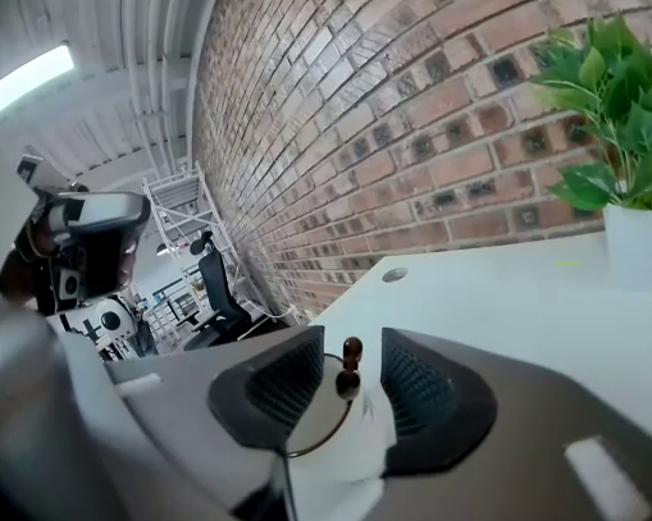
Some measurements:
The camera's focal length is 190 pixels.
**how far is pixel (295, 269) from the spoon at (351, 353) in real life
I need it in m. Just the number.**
0.981

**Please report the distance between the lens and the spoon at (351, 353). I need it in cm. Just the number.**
11.3

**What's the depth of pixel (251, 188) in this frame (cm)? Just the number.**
101.2

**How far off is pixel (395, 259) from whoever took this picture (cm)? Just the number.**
47.8

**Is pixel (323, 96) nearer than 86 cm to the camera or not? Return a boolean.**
True

